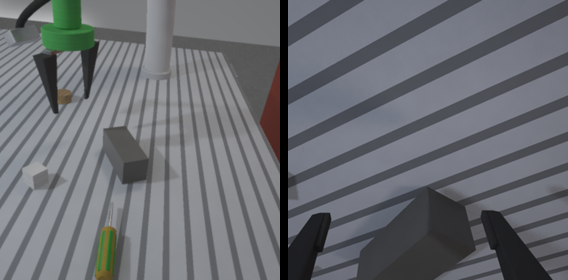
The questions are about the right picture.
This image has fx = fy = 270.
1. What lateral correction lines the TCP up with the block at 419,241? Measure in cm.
right 1.1 cm
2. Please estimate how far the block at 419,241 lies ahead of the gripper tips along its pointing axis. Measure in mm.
about 36 mm
